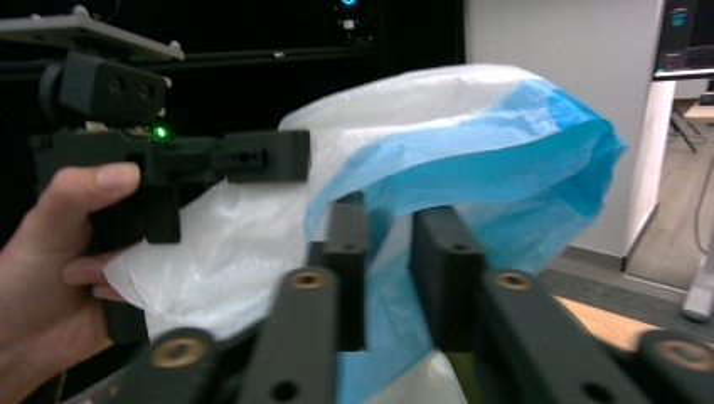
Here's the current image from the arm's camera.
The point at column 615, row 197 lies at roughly 157.2 centimeters from the camera.
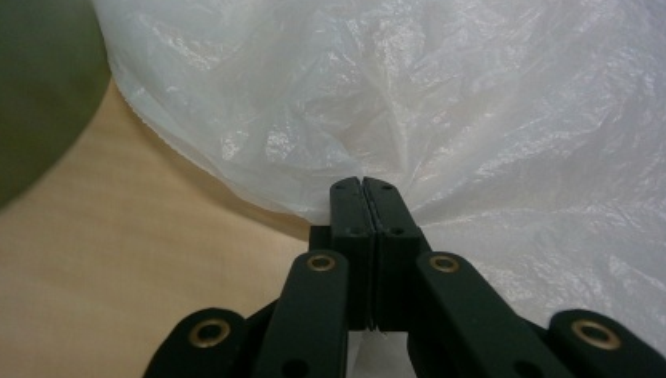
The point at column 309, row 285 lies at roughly 6.5 centimeters from the camera.
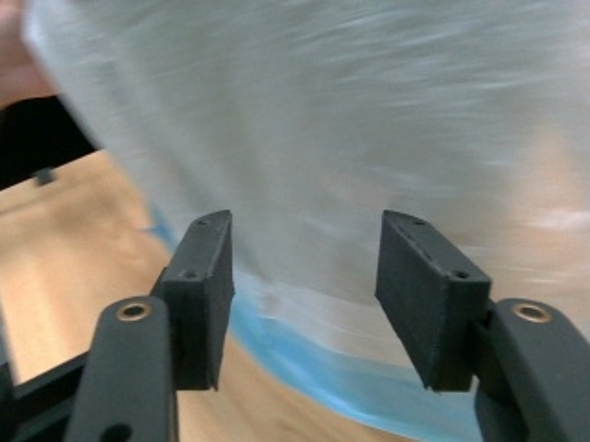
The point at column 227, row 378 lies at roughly 21.0 centimeters from the camera.
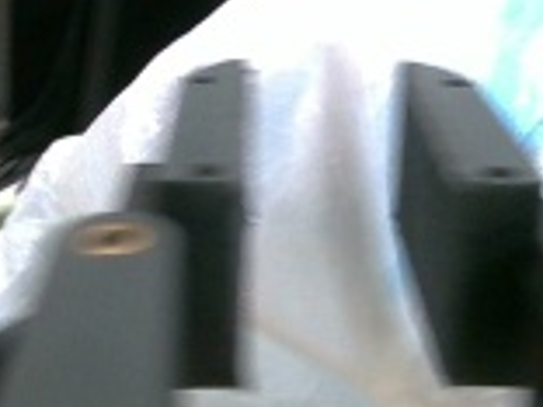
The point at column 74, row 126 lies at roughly 193.9 centimeters from the camera.
